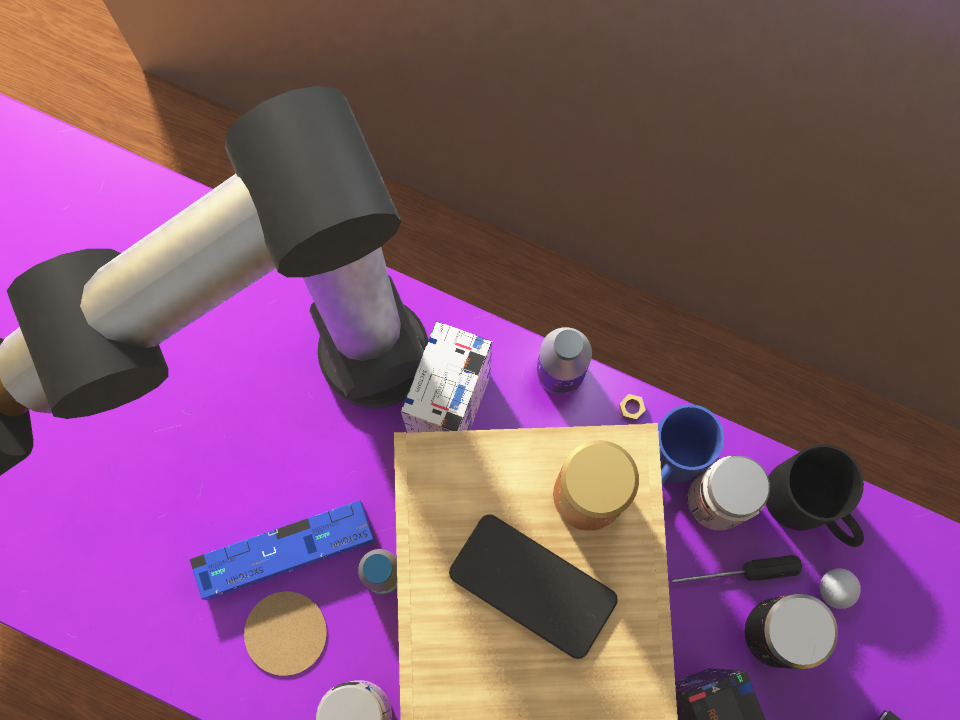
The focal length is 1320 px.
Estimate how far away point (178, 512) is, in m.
1.459
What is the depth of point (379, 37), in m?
1.798
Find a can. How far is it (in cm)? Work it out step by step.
Location: (791, 632)
Opposite edges: (791, 595), (791, 667)
Span in pixels = 667 - 595 = 72 px
Actual span ~ 7.1 cm
Depth = focal length * actual span / span in pixels = 1320 * 7.1 / 72 = 130.2 cm
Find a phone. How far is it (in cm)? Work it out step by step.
Location: (533, 586)
Opposite edges: (465, 543), (601, 629)
Span in pixels = sqrt((601 - 465)**2 + (629 - 543)**2) = 161 px
Actual span ~ 14.5 cm
Depth = focal length * actual span / span in pixels = 1320 * 14.5 / 161 = 118.9 cm
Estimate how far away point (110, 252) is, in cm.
102.9
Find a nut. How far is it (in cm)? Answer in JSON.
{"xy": [637, 401], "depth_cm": 147.6}
